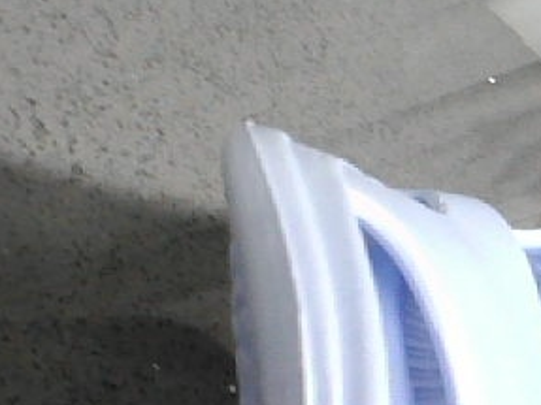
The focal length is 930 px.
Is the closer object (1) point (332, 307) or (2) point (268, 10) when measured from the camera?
(1) point (332, 307)

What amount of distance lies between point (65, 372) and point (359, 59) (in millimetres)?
278

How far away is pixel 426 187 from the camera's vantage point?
19.97 inches

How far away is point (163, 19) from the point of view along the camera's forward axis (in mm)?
331

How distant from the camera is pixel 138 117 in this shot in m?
0.30

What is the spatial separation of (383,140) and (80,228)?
0.24 meters

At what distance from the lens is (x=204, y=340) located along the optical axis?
0.969 feet

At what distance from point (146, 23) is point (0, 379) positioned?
0.470 feet

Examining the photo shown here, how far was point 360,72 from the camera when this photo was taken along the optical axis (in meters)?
0.47

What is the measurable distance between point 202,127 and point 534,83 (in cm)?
53.0

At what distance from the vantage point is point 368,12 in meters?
0.50

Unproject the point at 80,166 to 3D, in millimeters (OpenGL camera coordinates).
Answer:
(-54, 10, -271)

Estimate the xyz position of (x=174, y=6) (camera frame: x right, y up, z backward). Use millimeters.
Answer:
(-34, 70, -339)

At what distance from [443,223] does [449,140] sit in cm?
42.2

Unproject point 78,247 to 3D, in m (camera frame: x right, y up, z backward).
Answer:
(-0.053, -0.013, -0.260)

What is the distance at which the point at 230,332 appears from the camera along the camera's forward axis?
12.15 inches

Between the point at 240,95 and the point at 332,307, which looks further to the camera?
the point at 240,95

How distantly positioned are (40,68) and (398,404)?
162mm

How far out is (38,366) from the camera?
0.23 meters

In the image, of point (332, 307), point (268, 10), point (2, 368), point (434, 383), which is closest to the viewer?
point (332, 307)

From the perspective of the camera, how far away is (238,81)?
0.36 m

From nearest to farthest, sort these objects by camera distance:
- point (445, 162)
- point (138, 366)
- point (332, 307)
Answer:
point (332, 307) < point (138, 366) < point (445, 162)
